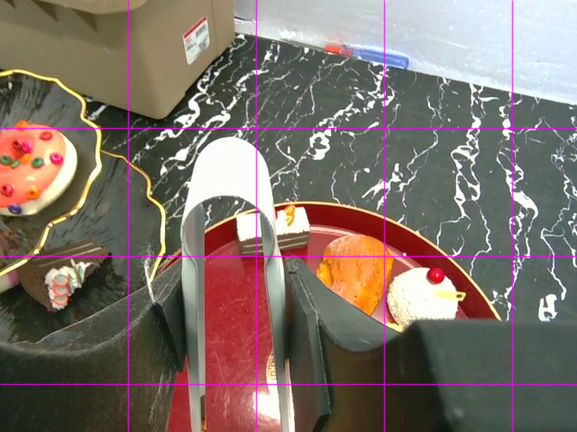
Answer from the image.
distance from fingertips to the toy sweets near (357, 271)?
205 millimeters

